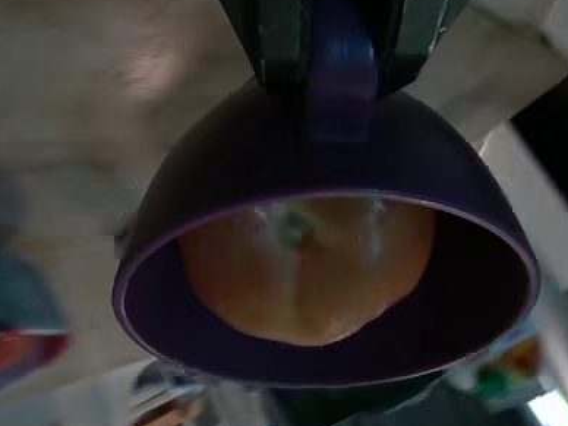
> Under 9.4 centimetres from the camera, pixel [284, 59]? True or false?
true
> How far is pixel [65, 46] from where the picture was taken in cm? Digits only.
25.5
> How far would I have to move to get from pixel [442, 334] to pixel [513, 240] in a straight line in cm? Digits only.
4.4
